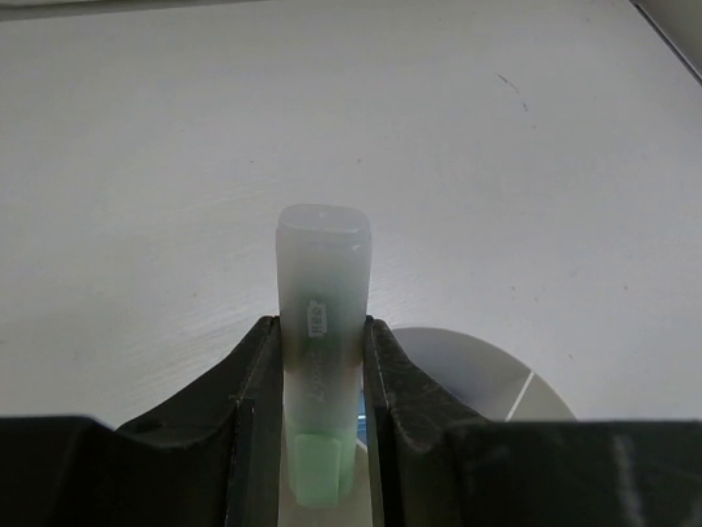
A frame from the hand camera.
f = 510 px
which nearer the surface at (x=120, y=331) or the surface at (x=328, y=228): the surface at (x=328, y=228)
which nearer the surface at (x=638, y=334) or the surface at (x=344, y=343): the surface at (x=344, y=343)
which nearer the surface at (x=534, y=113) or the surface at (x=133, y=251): the surface at (x=133, y=251)
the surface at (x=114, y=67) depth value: 0.336m
